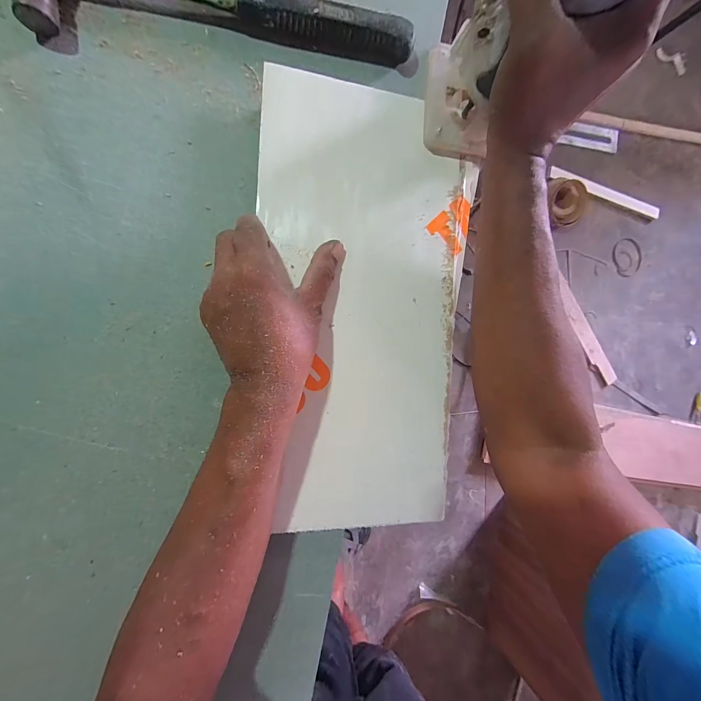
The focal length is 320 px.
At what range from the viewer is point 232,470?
0.704ft

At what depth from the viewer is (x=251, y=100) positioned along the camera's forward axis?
0.936 feet

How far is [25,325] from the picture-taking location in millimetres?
248

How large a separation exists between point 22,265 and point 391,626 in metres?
1.508

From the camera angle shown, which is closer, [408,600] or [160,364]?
[160,364]

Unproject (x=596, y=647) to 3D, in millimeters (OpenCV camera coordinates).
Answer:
(144, 173, 186)

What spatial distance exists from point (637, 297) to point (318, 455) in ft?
6.151

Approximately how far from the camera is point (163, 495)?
0.883 feet

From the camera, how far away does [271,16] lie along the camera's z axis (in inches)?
10.72

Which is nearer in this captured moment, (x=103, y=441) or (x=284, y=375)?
(x=284, y=375)

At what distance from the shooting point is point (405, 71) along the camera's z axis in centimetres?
31.5

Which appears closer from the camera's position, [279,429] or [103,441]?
[279,429]

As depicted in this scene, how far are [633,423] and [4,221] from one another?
198.7 centimetres

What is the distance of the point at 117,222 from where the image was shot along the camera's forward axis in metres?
0.262

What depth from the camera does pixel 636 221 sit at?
1.510m

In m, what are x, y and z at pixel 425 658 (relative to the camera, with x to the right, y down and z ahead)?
(0.314, 1.284, 1.324)

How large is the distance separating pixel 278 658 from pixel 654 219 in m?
2.120

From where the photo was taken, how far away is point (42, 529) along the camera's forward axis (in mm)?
254

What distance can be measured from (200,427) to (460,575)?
138.3cm

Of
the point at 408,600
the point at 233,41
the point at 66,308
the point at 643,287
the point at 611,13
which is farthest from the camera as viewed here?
the point at 643,287

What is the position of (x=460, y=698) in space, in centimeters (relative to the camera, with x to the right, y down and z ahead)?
(46.3, 145.9, 133.0)

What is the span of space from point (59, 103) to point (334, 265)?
25.1cm

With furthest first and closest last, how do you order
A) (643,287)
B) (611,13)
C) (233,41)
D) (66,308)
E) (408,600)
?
(643,287) > (408,600) > (233,41) > (66,308) > (611,13)
